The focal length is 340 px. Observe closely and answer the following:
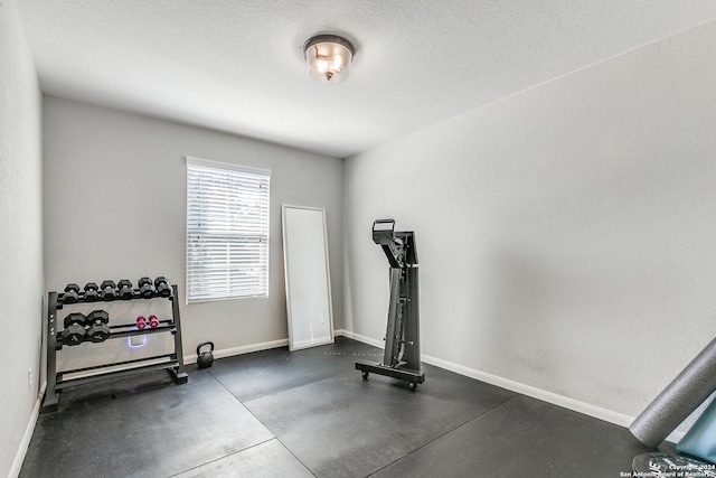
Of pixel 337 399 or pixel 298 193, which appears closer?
pixel 337 399

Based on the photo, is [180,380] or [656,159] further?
[180,380]

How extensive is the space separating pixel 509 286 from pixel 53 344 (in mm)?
3856

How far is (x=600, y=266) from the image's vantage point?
2.55 meters

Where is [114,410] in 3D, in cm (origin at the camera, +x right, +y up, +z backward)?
(-189, -133, -265)

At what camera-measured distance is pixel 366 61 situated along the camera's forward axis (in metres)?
2.52

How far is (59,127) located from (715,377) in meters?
5.15

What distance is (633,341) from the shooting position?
2385 mm

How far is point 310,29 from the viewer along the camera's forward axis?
2156 mm

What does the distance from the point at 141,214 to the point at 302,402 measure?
2.48 m

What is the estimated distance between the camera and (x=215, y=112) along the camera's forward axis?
11.3ft

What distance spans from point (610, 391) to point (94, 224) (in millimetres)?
4593

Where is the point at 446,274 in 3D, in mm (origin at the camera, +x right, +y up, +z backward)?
(935, -376, -3588)

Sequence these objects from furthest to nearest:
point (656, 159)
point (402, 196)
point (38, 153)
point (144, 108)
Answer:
point (402, 196)
point (144, 108)
point (38, 153)
point (656, 159)

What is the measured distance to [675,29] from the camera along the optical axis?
217 cm

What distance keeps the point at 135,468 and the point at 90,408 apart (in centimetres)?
111

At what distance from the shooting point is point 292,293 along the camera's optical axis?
175 inches

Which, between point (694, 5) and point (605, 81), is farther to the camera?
point (605, 81)

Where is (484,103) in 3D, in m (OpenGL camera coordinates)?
(1.20, 1.28, -3.24)

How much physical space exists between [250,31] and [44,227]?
2562mm

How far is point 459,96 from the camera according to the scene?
3.10 metres

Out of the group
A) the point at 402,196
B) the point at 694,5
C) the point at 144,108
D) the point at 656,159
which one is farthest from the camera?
the point at 402,196

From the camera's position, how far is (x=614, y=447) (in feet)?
7.06
